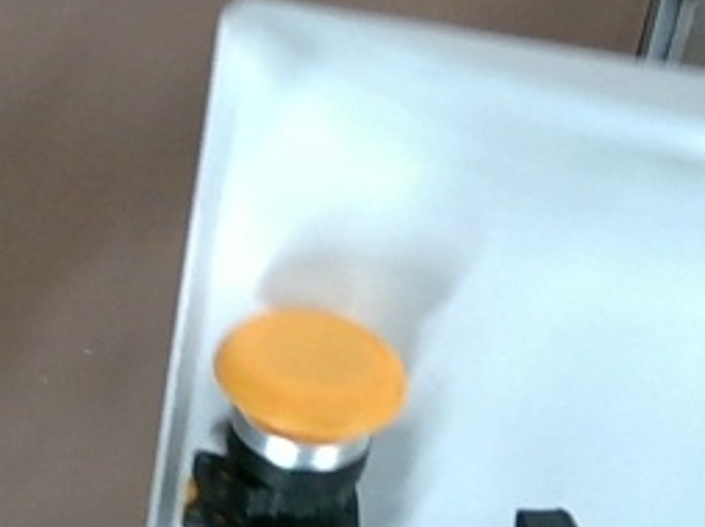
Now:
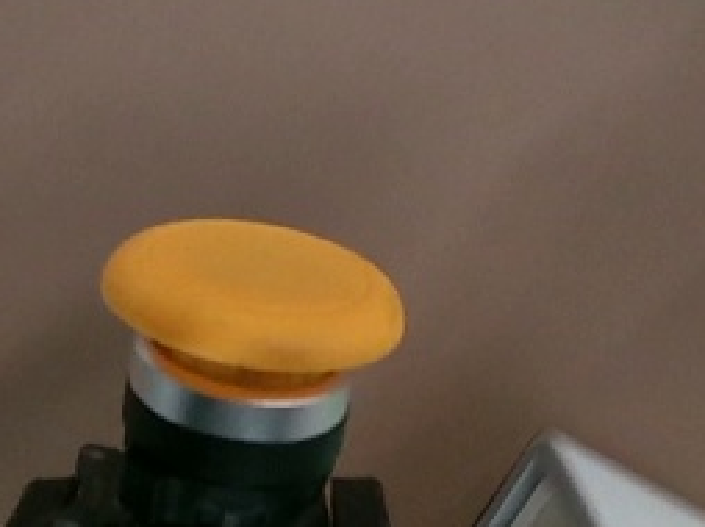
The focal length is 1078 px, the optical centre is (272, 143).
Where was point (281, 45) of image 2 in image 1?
out of view
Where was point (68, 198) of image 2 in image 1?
out of view
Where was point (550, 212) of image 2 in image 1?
out of view
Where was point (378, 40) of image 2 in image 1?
out of view
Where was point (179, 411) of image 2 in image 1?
moved
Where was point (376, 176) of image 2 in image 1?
out of view
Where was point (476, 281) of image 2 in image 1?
out of view
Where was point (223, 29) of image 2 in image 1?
out of view
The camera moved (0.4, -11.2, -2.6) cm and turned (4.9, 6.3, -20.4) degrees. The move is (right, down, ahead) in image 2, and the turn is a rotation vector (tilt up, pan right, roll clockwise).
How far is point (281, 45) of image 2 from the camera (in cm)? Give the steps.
Same point in image 1: out of view, so can't triangulate
Depth ~ 42.7 cm
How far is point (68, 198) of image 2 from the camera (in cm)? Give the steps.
Same point in image 1: out of view, so can't triangulate
Depth ~ 44.5 cm
